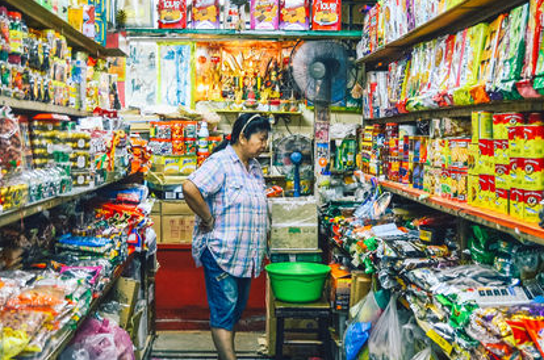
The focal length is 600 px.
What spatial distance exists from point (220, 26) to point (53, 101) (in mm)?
3099

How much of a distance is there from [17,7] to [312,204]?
3015 millimetres

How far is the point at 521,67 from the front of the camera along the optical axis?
7.62 feet

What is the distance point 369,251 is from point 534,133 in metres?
1.76

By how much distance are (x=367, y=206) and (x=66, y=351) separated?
2.49 metres

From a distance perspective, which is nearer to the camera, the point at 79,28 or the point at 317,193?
the point at 79,28

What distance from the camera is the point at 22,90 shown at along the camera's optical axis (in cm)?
256

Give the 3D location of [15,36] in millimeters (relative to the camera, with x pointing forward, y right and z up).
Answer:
(2484, -1080, 605)

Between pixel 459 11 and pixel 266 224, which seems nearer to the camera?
pixel 459 11

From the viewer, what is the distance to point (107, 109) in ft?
13.9

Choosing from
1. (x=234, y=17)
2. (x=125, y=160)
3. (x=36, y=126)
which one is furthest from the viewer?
(x=234, y=17)

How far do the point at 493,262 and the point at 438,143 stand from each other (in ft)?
2.37

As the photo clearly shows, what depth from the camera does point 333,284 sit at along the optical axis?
4.60 meters

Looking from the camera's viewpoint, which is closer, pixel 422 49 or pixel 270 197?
pixel 422 49

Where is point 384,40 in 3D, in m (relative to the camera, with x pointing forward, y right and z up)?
(4.48, 0.86, 1.07)

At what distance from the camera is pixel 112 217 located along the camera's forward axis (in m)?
4.18

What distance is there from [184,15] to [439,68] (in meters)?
3.15

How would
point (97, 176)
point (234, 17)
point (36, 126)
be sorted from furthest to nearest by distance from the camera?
point (234, 17) → point (97, 176) → point (36, 126)

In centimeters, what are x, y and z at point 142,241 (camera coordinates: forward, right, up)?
(449, -96, -45)

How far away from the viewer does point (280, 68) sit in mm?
6258

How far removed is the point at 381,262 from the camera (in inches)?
143

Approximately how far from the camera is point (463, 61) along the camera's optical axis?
3.00 metres

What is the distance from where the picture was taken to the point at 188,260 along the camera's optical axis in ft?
19.7
